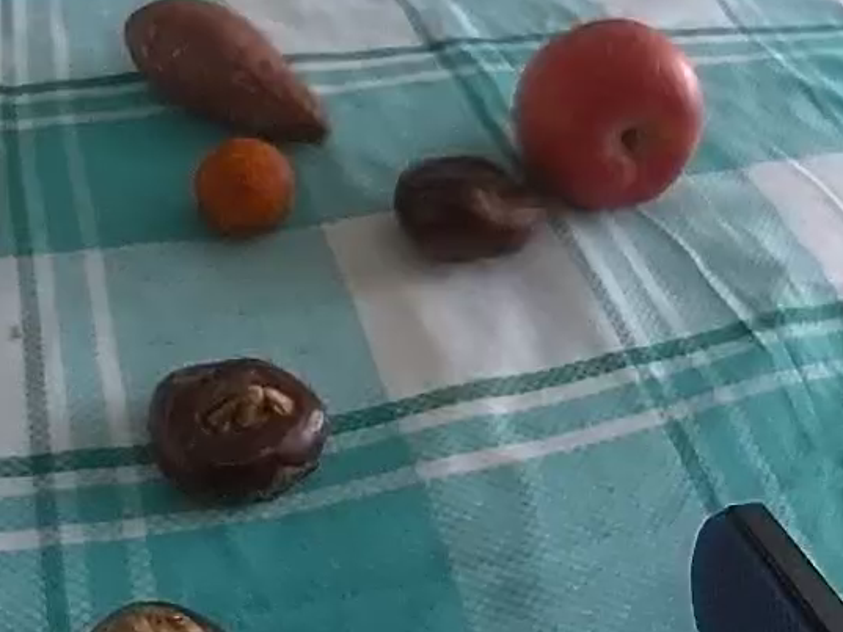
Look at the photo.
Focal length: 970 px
[request] Thinking about their actual sizes, which is smaller, the dark wrinkled fruit seen at (233, 427) or the apple seen at (608, 94)?
[reply] the dark wrinkled fruit
[request] With the dark wrinkled fruit seen at (233, 427) as the goal, is the required motion of the apple seen at (608, 94) to the left or to the right in the image?
[reply] left
[request] Toward the apple seen at (608, 94), does the dark wrinkled fruit seen at (233, 427) need to move up or down in the image?
[reply] up
